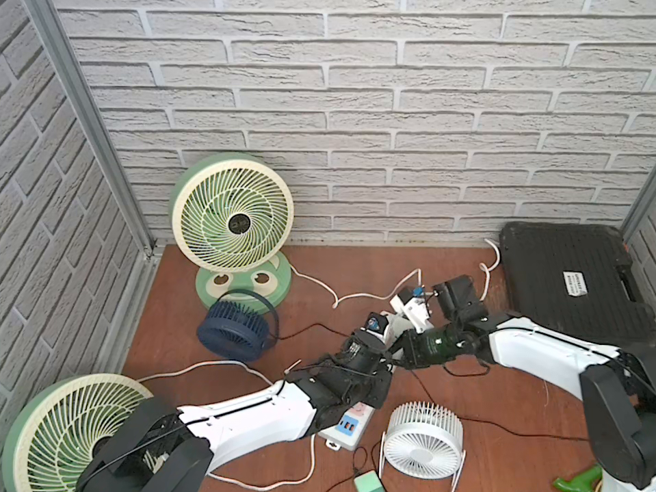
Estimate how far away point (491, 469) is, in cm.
88.6
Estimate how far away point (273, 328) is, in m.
1.034
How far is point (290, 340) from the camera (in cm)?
104.6
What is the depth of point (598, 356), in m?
0.561
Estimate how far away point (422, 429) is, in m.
0.790
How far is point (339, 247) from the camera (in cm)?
124.0
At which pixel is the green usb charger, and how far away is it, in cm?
(369, 481), 85.0 cm
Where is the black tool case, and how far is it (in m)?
(581, 275), 1.077 m
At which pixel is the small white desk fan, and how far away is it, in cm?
(424, 439), 78.7 cm
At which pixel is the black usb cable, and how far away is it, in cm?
(353, 477), 84.9 cm
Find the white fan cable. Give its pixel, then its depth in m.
(174, 368), 1.010 m
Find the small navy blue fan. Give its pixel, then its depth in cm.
(228, 330), 92.2 cm
